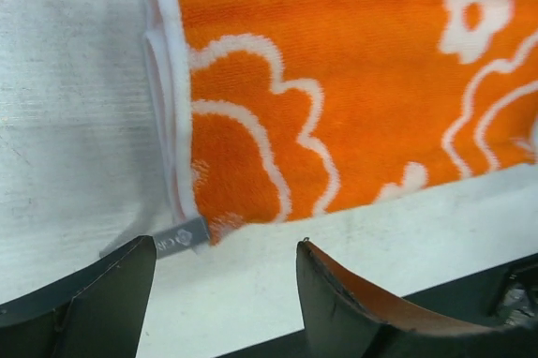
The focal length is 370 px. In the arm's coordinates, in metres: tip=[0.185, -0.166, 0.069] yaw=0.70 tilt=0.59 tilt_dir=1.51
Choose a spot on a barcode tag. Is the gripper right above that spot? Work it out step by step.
Barcode tag: at (191, 233)
Spot straight below the gripper: (205, 222)
Error right in the image ≈ -0.007 m
Error up in the image ≈ -0.005 m
Image right, in the arm's axes = (cos(yaw), sin(yaw)) = (cos(0.70), sin(0.70)) = (0.765, 0.644)
Image up, in the arm's axes = (-sin(yaw), cos(yaw)) = (-0.644, 0.765)
Move = error right · image right + error up · image up = -0.007 · (0.765, 0.644) + (-0.005) · (-0.644, 0.765) = (-0.002, -0.008) m
Target = tip + move = (0.185, -0.166) + (-0.002, -0.008) = (0.183, -0.174) m
Distance to move = √((-0.002)² + (-0.008)²) = 0.008 m
Lined up (within 0.02 m)? 0.008 < 0.02, so yes
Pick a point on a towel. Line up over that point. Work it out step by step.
Towel: at (314, 95)
Spot straight below the gripper: (205, 222)
Error right in the image ≈ 0.060 m
Error up in the image ≈ 0.051 m
Image right, in the arm's axes = (cos(yaw), sin(yaw)) = (cos(0.70), sin(0.70)) = (0.765, 0.644)
Image up, in the arm's axes = (-sin(yaw), cos(yaw)) = (-0.644, 0.765)
Move = error right · image right + error up · image up = 0.060 · (0.765, 0.644) + 0.051 · (-0.644, 0.765) = (0.013, 0.078) m
Target = tip + move = (0.185, -0.166) + (0.013, 0.078) = (0.198, -0.088) m
Distance to move = √(0.013² + 0.078²) = 0.079 m
Lined up already (within 0.02 m)? 0.079 ≥ 0.02, so no
